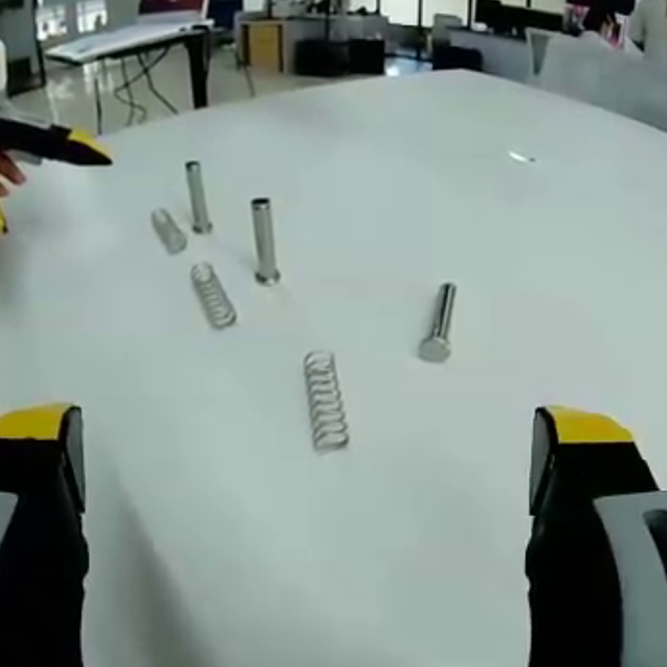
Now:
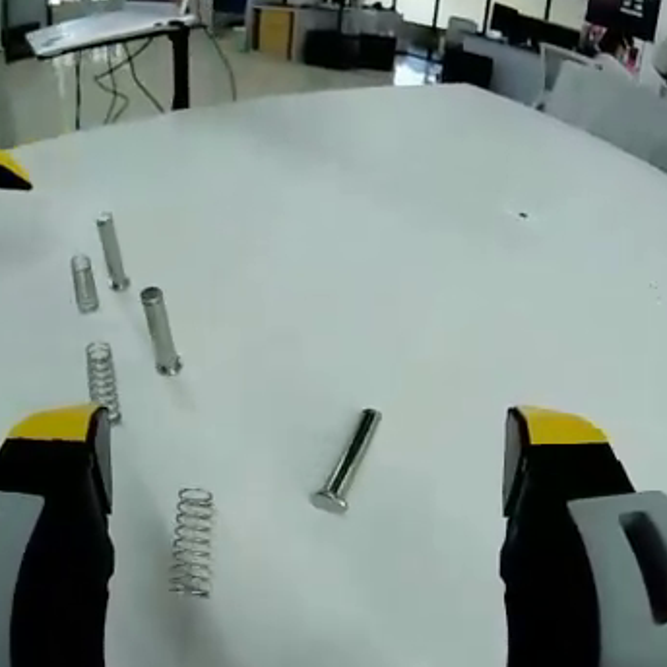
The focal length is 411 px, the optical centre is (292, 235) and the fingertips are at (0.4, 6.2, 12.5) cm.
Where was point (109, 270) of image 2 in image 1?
[194, 215]
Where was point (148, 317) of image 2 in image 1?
[255, 223]
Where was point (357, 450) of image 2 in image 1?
[445, 309]
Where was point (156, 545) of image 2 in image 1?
[277, 418]
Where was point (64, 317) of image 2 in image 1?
[153, 260]
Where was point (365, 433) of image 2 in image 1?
[447, 298]
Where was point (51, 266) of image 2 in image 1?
[128, 228]
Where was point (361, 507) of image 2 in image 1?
[457, 358]
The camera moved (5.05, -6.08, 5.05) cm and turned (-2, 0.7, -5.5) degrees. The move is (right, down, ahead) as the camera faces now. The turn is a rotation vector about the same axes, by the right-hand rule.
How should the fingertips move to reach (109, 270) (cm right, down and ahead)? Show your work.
In image 1: (194, 215)
Lens distortion: too large to triangulate
Depth by eye ≈ 27.0 cm
Right of the camera ≈ -12.9 cm
Down from the camera ≈ 2.5 cm
From the fingertips = (right, down, depth) - fingertips = (-12.9, 2.5, 27.0) - (0.4, 6.2, 12.5) = (-13.3, -3.7, 14.5) cm
Would the fingertips close on that exact spot? no
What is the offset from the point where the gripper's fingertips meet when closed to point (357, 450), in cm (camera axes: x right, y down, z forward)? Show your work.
In image 1: (445, 309)
Lens distortion: too large to triangulate
Depth by eye ≈ 18.0 cm
Right of the camera ≈ 3.2 cm
Down from the camera ≈ 10.6 cm
From the fingertips = (right, down, depth) - fingertips = (3.2, 10.6, 18.0) - (0.4, 6.2, 12.5) = (2.8, 4.4, 5.5) cm
Would the fingertips close on that exact spot? no
